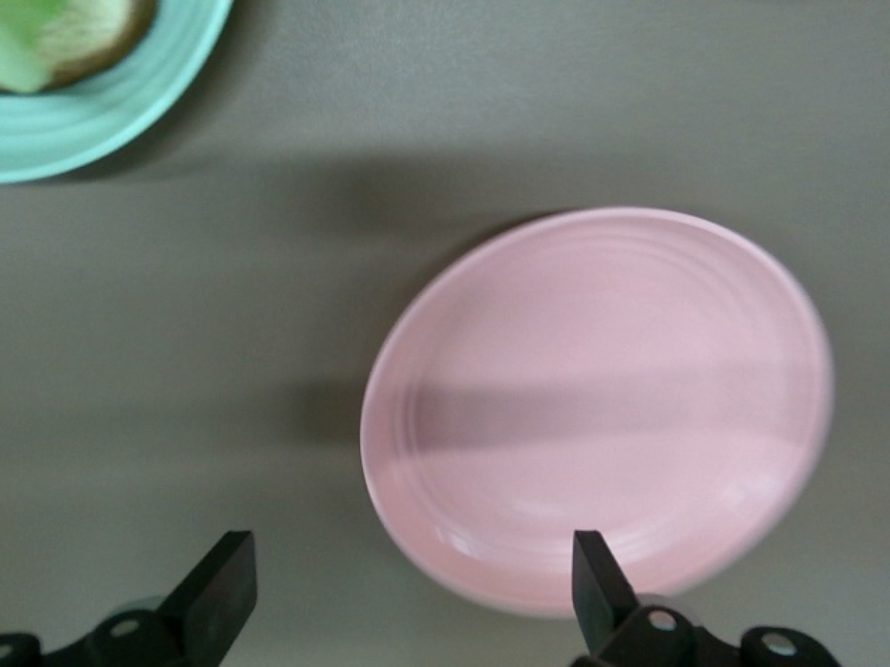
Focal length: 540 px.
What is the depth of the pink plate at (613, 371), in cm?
22.1
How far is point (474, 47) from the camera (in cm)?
19.3
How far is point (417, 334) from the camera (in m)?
0.21
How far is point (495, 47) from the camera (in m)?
0.19
